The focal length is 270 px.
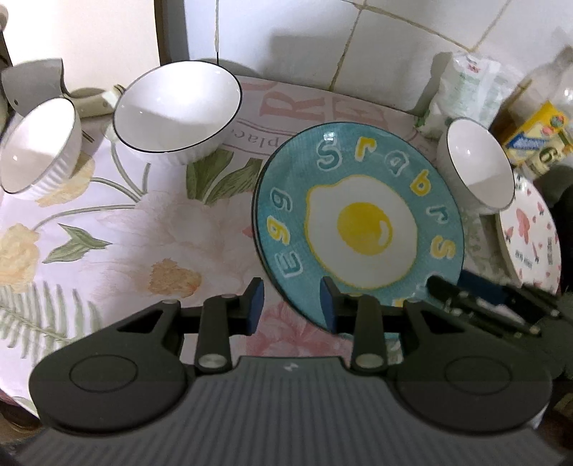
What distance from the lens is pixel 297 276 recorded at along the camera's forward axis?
0.650 ft

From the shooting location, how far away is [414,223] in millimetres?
246

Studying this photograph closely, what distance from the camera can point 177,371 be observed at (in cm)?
5.3

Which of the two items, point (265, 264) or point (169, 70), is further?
point (169, 70)

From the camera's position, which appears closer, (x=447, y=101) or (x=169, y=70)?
(x=169, y=70)

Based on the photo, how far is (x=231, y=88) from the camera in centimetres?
22.2

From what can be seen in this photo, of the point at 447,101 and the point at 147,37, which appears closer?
the point at 147,37

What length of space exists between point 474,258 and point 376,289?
15.4cm

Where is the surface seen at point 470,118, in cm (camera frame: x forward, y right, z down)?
(26.4, 23.1, -13.2)

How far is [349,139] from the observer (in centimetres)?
24.9

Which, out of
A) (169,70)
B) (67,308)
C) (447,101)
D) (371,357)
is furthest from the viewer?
(447,101)

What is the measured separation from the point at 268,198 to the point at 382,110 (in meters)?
0.225

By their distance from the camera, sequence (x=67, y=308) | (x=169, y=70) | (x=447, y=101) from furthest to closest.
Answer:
(x=447, y=101) → (x=169, y=70) → (x=67, y=308)

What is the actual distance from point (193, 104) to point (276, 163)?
0.122 metres

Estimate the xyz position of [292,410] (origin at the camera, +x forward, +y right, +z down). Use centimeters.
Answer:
(4.5, 0.1, 3.8)

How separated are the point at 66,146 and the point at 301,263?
241 mm

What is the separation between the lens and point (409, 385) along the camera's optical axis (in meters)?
0.048

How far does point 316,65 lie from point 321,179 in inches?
6.35

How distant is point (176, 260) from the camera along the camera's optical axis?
211 millimetres

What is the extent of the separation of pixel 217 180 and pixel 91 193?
13.6cm

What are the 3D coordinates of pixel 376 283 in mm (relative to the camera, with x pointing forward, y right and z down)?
(218, 76, 53)

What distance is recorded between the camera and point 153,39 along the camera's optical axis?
0.196 m

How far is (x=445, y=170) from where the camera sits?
0.247m
